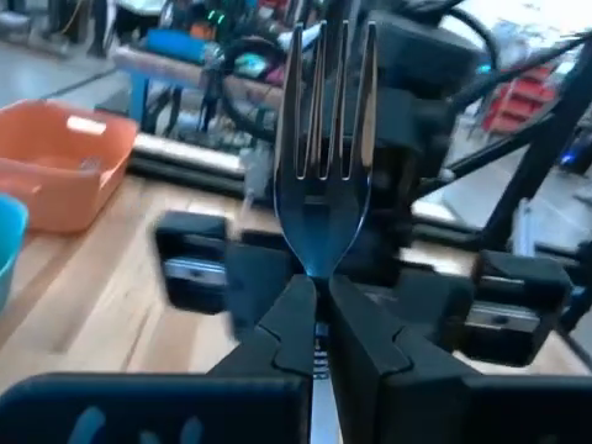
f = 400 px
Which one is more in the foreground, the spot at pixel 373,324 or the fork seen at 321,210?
The spot at pixel 373,324.
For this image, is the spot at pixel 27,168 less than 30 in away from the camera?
Yep.
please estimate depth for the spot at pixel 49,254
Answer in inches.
15.0 in.
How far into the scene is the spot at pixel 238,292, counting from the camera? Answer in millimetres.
168 mm.
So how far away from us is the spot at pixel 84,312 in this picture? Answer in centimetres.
33.1 cm.
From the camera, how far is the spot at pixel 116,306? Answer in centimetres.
34.8 cm.
